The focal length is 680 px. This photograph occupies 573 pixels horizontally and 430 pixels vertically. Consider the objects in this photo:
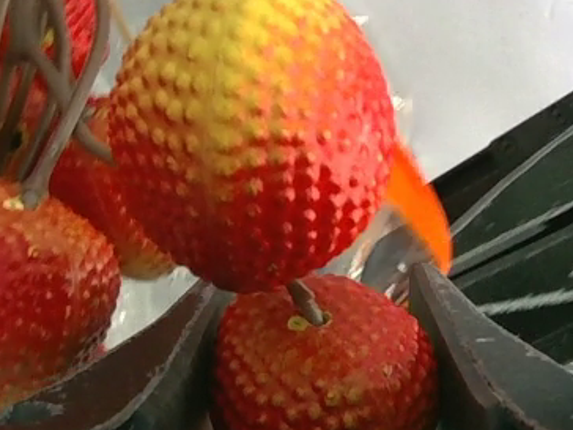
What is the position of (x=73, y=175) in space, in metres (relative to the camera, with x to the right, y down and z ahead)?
(-0.043, -0.008, 0.140)

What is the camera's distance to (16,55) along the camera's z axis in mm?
134

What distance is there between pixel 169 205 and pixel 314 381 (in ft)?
0.110

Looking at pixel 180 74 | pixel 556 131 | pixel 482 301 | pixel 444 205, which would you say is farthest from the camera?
pixel 444 205

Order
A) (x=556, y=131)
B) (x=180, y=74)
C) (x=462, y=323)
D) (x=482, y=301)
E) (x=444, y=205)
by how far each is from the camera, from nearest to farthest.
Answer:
1. (x=180, y=74)
2. (x=462, y=323)
3. (x=482, y=301)
4. (x=556, y=131)
5. (x=444, y=205)

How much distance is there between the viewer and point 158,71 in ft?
0.262

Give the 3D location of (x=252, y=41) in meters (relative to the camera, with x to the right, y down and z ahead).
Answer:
(-0.004, -0.020, 0.077)

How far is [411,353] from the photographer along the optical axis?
0.102 m

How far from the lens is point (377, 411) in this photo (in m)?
0.096

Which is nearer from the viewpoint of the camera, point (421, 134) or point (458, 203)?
point (458, 203)

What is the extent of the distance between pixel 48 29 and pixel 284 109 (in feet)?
0.265

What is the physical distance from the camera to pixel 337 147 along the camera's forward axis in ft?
0.261

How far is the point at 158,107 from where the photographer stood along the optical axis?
79mm

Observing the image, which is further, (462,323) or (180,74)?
(462,323)

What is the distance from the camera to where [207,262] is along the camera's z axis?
8.6 cm

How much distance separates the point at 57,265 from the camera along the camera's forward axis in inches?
4.74

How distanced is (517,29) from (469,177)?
513 mm

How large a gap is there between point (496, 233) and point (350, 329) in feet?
0.283

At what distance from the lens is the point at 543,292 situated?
0.564ft

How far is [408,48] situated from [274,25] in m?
0.684

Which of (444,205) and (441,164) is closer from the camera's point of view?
(444,205)

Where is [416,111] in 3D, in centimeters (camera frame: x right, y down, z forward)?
(14.8, -11.8, 75.8)

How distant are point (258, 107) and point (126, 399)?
0.120 ft
